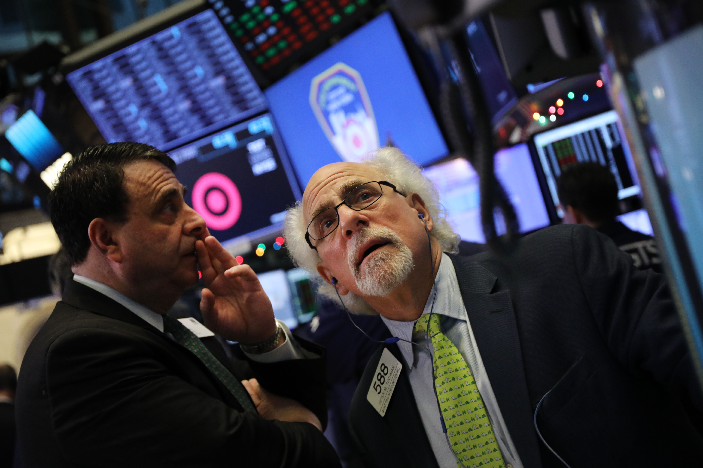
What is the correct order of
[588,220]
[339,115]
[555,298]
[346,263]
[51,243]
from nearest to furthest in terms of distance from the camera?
[555,298] → [346,263] → [588,220] → [339,115] → [51,243]

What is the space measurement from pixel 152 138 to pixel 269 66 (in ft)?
2.99

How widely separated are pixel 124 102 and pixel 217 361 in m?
2.35

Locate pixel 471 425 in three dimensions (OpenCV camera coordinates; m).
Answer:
(0.31, 0.49, 1.36)

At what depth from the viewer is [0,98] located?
170 inches

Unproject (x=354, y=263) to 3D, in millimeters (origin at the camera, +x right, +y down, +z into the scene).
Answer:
(9, 89, 1574)

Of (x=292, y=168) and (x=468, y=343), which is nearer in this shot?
(x=468, y=343)

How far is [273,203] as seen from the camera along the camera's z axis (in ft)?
10.6

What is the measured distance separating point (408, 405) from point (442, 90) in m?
1.15

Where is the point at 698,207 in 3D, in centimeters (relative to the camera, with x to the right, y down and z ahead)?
(30, -2, 46)

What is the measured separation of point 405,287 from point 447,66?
104 centimetres

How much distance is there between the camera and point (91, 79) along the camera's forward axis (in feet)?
10.6

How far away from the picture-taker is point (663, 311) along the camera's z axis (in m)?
1.20

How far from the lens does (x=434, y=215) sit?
6.14 ft

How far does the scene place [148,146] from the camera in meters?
1.56

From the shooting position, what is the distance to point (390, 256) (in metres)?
1.52

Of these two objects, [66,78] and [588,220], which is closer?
[588,220]

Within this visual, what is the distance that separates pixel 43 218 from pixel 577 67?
9527 mm

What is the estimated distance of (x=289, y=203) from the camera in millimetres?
3209

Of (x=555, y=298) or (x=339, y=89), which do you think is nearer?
(x=555, y=298)

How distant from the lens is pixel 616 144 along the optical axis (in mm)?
2543

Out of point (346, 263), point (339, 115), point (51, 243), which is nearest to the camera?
point (346, 263)

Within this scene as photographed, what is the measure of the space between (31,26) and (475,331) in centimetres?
988
